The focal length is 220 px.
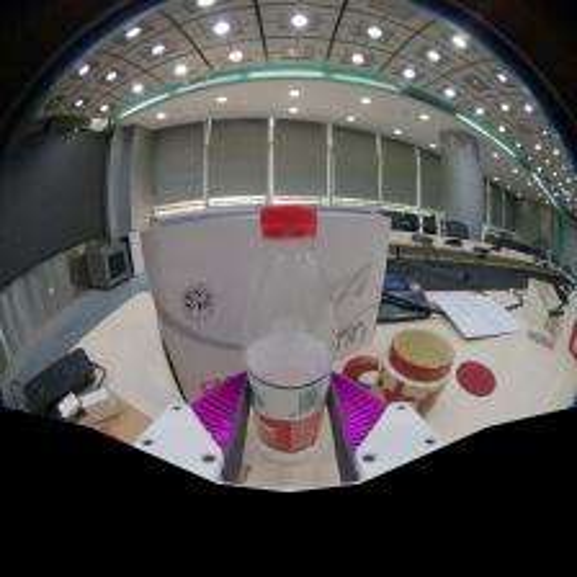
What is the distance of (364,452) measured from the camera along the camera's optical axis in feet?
0.208

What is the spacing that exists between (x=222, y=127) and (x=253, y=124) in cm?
67.6

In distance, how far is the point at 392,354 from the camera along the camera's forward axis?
0.209m

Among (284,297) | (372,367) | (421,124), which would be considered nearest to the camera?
(284,297)

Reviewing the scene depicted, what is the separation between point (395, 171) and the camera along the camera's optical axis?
15.710ft

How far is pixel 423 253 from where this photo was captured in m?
1.543

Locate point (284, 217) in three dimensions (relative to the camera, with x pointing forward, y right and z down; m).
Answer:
(0.097, -0.002, -0.031)

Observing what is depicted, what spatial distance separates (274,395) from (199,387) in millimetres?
136

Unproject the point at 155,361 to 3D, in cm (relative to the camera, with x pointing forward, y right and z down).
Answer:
(30.7, -22.0, 12.2)

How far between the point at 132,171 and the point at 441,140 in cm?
623.7

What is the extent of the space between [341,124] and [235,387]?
18.585ft

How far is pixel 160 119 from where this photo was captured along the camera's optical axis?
9.319ft

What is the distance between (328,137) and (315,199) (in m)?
1.571

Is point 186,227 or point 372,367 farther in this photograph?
point 372,367

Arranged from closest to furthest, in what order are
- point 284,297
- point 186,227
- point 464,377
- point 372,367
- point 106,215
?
point 284,297 → point 186,227 → point 372,367 → point 464,377 → point 106,215

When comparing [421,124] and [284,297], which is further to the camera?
[421,124]

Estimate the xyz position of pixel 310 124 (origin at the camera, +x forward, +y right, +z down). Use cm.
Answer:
(410.3, 46.4, -368.0)

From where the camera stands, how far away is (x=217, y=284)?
180 millimetres

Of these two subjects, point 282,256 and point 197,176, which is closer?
point 282,256

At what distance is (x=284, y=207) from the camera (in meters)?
0.097

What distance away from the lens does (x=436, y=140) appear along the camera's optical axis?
3631mm

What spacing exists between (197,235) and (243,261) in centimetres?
4.5

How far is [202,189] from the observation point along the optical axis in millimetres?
4181
